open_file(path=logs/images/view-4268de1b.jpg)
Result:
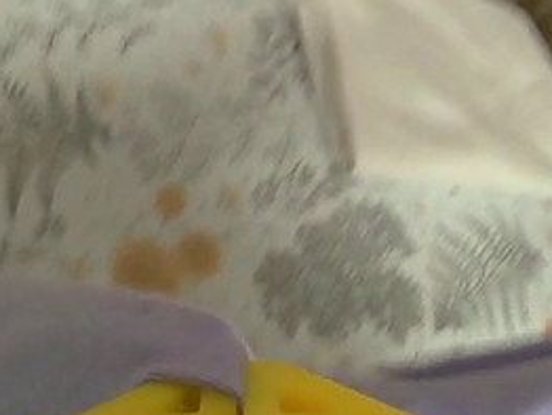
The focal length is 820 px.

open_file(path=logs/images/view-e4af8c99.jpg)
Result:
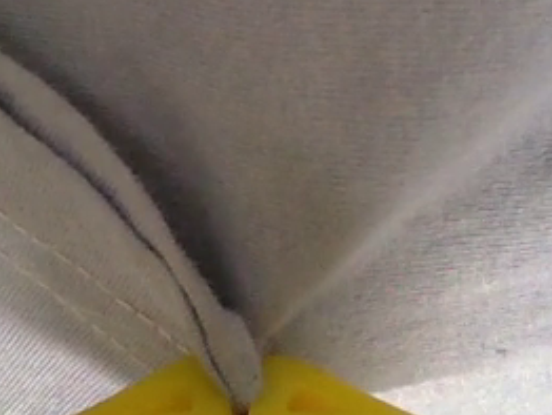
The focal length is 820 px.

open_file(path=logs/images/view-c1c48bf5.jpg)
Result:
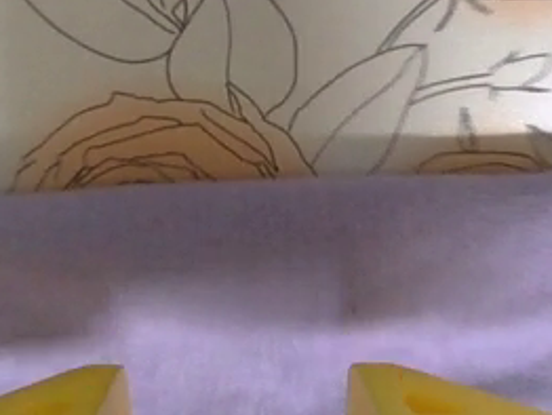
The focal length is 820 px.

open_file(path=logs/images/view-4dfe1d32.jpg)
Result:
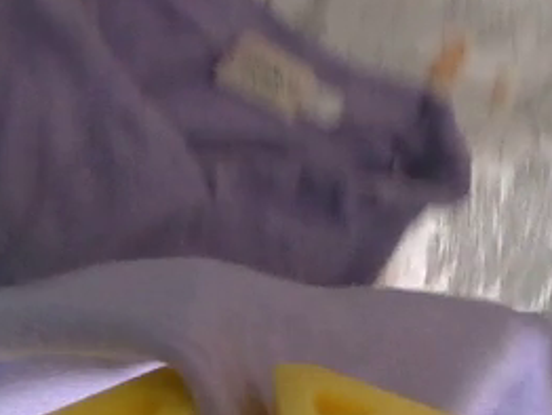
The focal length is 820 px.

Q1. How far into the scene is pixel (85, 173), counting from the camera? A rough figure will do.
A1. 0.22 meters

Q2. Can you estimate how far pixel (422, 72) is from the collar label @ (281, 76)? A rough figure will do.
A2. 0.08 meters

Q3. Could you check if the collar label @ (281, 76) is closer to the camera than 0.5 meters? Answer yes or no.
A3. yes

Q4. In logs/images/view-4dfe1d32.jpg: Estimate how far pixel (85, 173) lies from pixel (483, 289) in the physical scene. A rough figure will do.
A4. 0.27 meters

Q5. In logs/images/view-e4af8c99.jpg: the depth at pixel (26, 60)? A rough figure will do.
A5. 0.10 meters

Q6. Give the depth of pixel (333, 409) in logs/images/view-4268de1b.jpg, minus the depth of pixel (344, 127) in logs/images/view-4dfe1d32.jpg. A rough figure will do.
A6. -0.21 meters

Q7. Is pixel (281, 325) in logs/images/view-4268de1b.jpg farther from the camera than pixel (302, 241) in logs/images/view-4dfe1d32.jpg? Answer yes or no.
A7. yes

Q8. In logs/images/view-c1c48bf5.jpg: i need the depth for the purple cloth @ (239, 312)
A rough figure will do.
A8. 0.11 meters

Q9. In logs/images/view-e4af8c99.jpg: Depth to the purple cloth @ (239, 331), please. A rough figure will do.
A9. 0.10 meters

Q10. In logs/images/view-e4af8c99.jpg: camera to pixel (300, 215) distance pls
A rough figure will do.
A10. 0.10 meters

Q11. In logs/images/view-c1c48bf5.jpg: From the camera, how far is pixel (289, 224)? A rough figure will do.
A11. 0.10 meters

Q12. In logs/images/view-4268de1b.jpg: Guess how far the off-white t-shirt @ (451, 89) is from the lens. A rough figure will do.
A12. 0.70 meters

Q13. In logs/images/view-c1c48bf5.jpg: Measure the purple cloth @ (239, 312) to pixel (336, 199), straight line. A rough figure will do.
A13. 0.02 meters

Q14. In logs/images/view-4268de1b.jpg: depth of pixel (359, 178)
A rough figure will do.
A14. 0.63 meters

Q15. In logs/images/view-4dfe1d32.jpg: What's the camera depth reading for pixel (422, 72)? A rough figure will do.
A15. 0.32 meters

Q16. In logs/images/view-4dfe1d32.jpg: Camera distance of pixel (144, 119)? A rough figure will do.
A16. 0.23 meters

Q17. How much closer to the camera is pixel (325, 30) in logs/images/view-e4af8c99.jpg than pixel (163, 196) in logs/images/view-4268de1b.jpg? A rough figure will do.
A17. 0.43 meters

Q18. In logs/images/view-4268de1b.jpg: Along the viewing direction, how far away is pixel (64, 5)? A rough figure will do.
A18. 0.53 meters

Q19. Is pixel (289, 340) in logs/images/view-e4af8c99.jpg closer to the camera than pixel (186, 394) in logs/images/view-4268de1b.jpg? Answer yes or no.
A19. no

